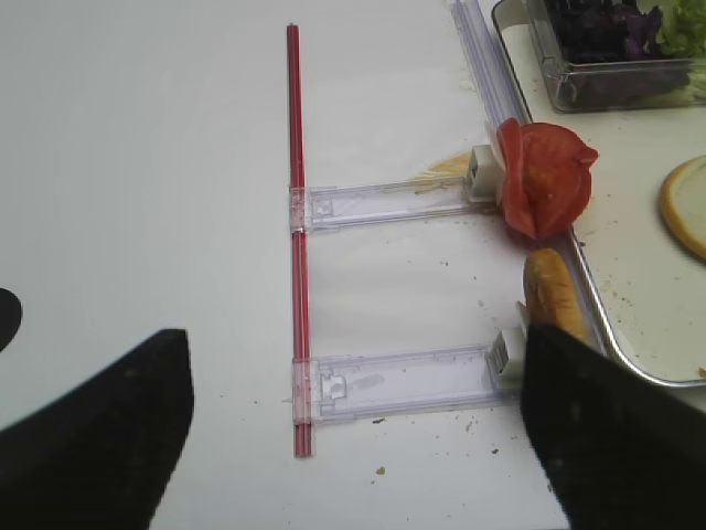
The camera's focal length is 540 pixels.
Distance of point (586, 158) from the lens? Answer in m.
Approximately 0.352 m.
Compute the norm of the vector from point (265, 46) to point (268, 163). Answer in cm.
It comes to 14.7 cm.
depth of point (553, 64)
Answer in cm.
Approximately 42.8 cm.
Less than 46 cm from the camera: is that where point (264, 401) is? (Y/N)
Y.
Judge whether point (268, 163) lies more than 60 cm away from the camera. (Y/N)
N.
